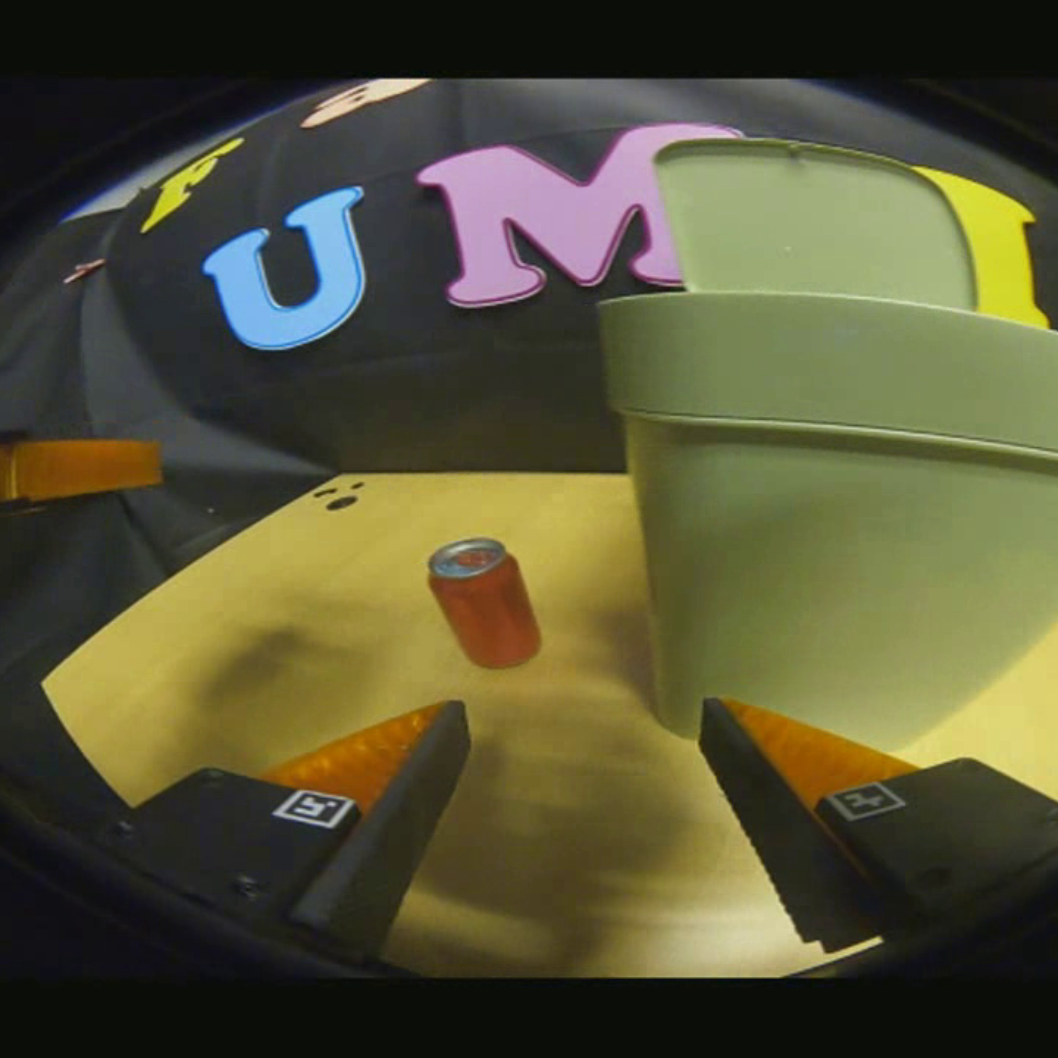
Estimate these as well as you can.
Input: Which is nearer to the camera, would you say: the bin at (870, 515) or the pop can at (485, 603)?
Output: bin
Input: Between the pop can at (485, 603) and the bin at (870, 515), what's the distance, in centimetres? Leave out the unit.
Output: 26.9
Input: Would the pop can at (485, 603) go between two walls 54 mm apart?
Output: no
